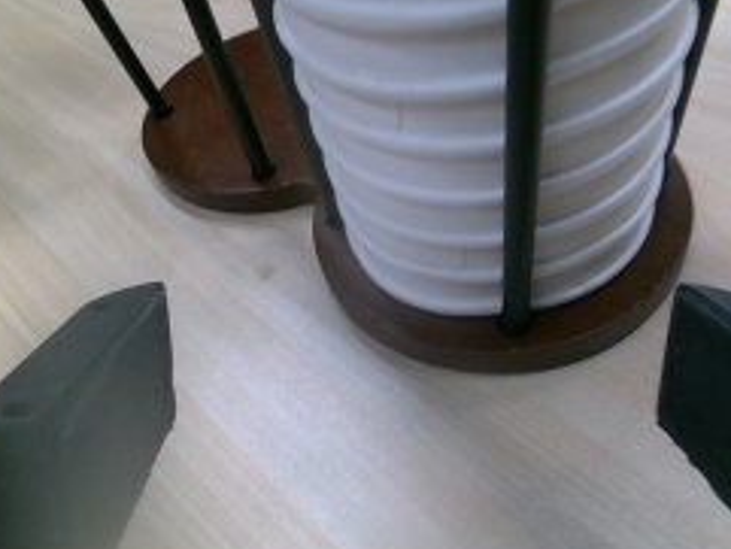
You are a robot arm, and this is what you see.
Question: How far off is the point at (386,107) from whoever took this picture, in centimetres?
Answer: around 12.4 centimetres

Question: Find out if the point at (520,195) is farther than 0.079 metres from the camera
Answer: yes

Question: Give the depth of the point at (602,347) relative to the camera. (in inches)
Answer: around 6.5 inches

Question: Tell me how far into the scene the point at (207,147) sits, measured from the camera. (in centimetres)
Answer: around 23.7 centimetres

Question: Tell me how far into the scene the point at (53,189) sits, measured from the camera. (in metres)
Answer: around 0.261 metres

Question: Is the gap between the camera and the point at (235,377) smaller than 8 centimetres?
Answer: no

